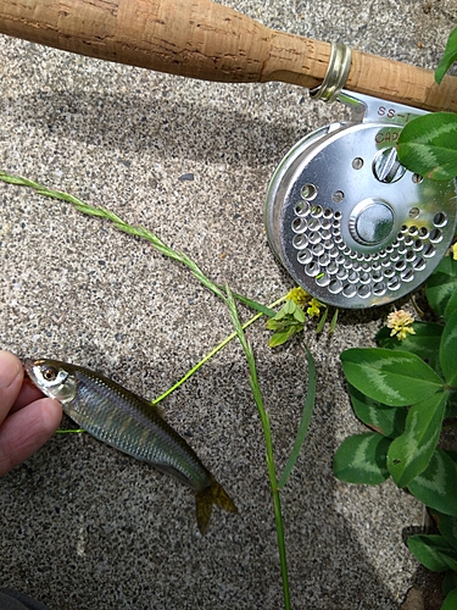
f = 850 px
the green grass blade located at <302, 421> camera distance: 33.1 cm.
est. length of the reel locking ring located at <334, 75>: 2.0 cm.
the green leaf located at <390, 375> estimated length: 3.9 cm.
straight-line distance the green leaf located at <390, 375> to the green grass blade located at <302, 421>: 3.8 cm.
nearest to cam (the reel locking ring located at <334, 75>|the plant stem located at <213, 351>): The reel locking ring.
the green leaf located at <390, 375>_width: 2.0 cm.
